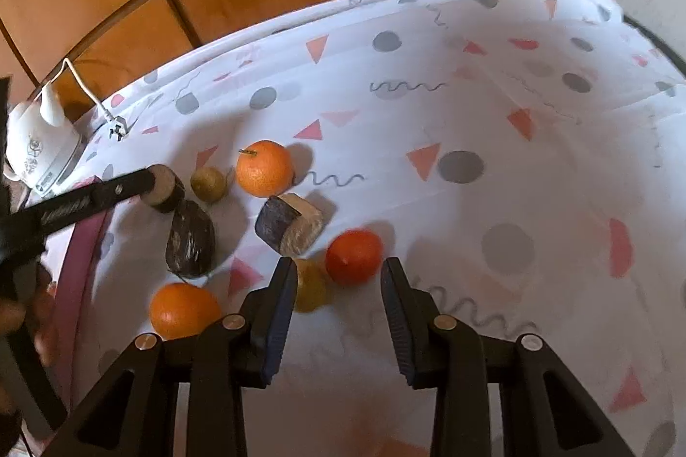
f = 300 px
Which should a helper touch first if told to work through the objects from left to right in this photo, the red tomato @ (355, 257) or the small pear-like fruit @ (208, 182)? -> The small pear-like fruit
To set a sponge in the same half of the image as the small pear-like fruit @ (208, 182), should the robot put it in the right or left half? -> Left
